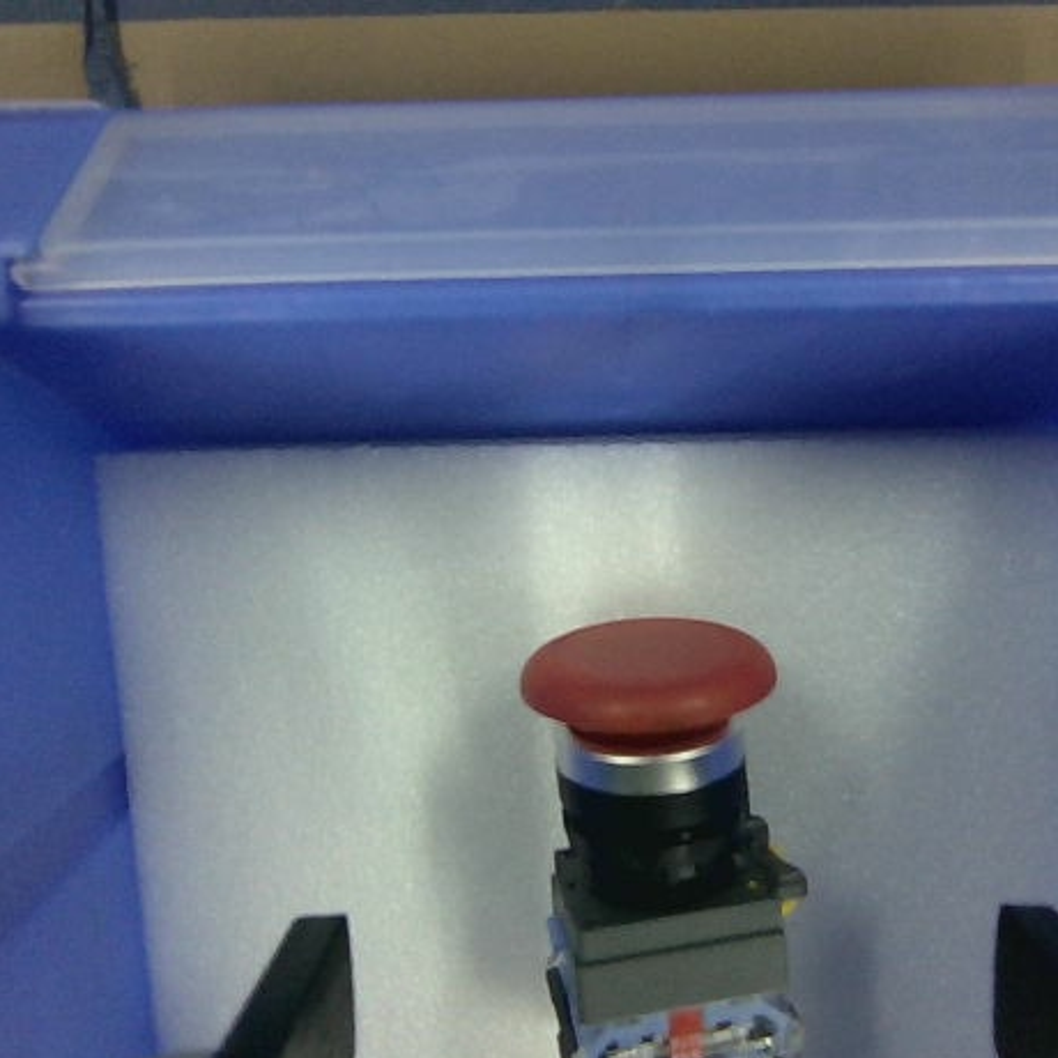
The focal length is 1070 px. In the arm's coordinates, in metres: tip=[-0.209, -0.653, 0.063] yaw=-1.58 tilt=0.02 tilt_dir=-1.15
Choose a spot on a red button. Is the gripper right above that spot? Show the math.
Red button: at (649, 762)
Going straight down, the gripper lands at: (667, 937)
Offset right in the image ≈ -0.002 m
Offset up in the image ≈ 0.027 m
Image right, in the arm's axes = (cos(yaw), sin(yaw)) = (cos(-1.58), sin(-1.58)) = (-0.009, -1.000)
Image up, in the arm's axes = (-sin(yaw), cos(yaw)) = (1.000, -0.009)
Move = offset right × image right + offset up × image up = -0.002 × (-0.009, -1.000) + 0.027 × (1.000, -0.009) = (0.027, 0.002) m
Goal = tip + move = (-0.209, -0.653) + (0.027, 0.002) = (-0.182, -0.651) m
Distance to move = √(0.027² + 0.002²) = 0.027 m
Lined up (within 0.02 m)? 0.027 ≥ 0.02, so no
